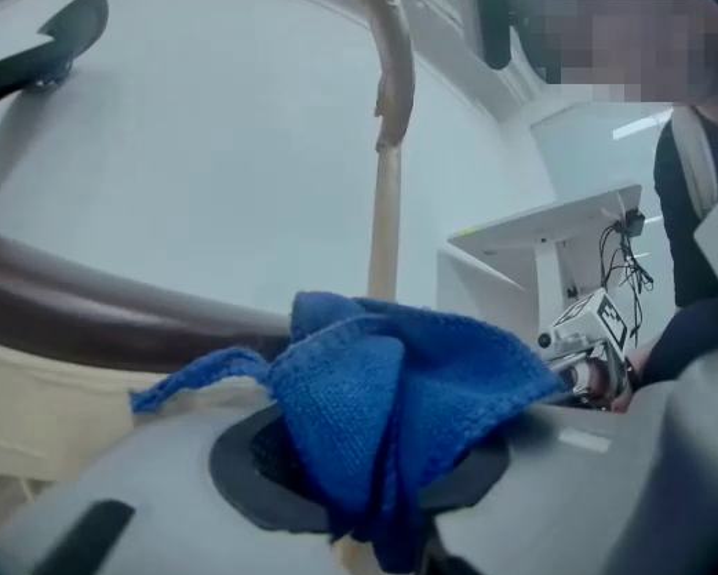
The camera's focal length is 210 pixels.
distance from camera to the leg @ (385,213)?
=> 0.198 m
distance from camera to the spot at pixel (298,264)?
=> 0.468 m
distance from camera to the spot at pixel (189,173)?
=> 0.346 m
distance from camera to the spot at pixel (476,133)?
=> 1.193 m
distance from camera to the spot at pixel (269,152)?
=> 0.451 m
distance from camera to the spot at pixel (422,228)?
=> 0.706 m
